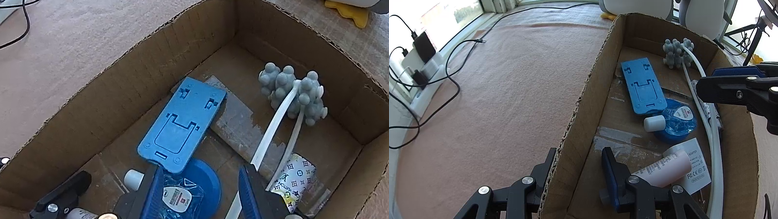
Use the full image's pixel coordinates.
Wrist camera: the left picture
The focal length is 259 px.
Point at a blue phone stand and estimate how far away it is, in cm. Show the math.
Position in the image: (184, 125)
Opposite edges: (162, 110), (204, 136)
Size in the image = sqrt((204 - 162)**2 + (136 - 110)**2) = 49 px
True size ~ 3.9 cm
Depth = focal length * true size / size in the image = 259 * 3.9 / 49 = 20.6 cm
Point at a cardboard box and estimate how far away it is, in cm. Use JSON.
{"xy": [378, 150], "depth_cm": 14.2}
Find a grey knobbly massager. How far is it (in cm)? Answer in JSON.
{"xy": [295, 91], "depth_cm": 15.8}
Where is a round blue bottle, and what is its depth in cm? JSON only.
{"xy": [195, 200], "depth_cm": 15.7}
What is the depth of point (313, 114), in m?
0.17
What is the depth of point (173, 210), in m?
0.15
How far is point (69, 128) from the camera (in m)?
0.17
